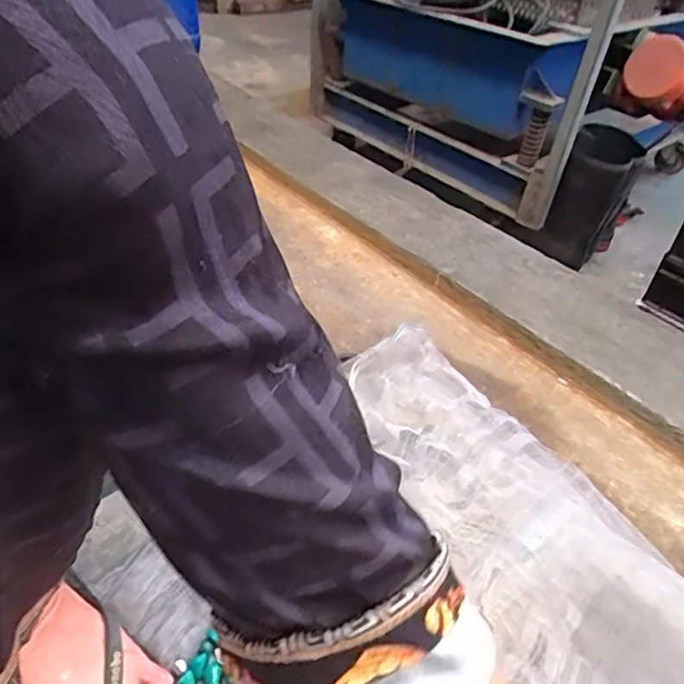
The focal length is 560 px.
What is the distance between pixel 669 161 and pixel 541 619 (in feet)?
5.94

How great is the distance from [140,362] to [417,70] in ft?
4.61

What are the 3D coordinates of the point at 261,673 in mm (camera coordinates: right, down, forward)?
(-30, 121, 202)

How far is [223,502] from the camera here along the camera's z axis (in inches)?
6.24

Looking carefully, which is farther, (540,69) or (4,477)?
(540,69)

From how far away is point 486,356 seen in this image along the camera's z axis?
92.4cm

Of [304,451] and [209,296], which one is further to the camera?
[304,451]

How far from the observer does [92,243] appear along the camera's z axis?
126 millimetres

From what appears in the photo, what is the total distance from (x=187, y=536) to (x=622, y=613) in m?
0.43

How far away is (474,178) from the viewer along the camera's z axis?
1.37 meters

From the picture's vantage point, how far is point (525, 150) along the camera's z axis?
1.26m

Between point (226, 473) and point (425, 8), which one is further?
point (425, 8)

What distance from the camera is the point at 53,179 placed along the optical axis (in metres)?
0.12

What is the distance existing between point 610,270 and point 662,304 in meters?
0.33

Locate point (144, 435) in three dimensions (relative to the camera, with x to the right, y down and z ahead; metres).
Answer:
(-0.054, 0.025, 0.151)

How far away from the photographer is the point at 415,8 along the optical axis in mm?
1239

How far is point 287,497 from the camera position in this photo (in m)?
0.16

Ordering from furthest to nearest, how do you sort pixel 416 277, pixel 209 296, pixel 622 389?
1. pixel 416 277
2. pixel 622 389
3. pixel 209 296

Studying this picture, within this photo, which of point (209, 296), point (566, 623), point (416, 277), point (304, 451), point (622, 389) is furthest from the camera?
point (416, 277)

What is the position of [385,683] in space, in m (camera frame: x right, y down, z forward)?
(0.015, 0.118, 0.191)

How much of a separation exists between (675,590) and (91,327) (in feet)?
1.77

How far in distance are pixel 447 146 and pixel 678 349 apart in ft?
2.52

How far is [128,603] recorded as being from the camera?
0.45m
